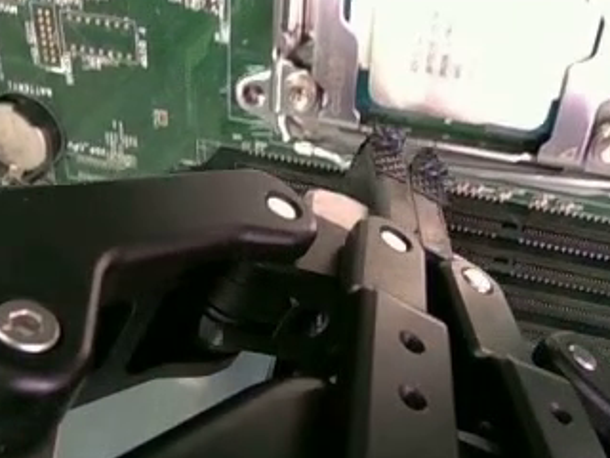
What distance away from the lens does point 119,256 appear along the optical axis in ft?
0.285

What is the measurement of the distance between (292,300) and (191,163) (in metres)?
0.097

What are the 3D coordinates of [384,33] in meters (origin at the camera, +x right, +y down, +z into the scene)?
(0.016, -0.040, 0.157)

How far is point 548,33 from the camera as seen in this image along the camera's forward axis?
0.485 ft

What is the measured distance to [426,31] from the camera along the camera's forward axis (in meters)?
0.154

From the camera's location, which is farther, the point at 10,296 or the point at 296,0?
the point at 296,0

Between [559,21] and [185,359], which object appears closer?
[185,359]

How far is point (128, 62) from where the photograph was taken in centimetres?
18.7

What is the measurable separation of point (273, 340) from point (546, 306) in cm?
10.2

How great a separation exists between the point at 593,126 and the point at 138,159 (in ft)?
0.374

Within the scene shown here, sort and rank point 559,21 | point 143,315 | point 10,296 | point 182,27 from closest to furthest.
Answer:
1. point 10,296
2. point 143,315
3. point 559,21
4. point 182,27

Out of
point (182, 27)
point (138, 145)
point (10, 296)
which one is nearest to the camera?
point (10, 296)

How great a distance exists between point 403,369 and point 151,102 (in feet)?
0.413

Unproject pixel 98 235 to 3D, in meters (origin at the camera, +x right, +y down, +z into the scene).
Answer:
(-0.024, 0.001, 0.088)

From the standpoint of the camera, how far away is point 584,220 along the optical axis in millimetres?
174

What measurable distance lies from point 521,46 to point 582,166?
3.1 centimetres

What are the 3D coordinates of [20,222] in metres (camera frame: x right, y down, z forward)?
(-0.031, -0.001, 0.085)

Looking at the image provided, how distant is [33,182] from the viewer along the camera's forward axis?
220 mm

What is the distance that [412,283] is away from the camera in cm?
11.0

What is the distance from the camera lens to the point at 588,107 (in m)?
0.155

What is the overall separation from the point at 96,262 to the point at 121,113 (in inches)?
4.69

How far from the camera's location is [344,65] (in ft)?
0.538

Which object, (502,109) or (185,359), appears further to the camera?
(502,109)
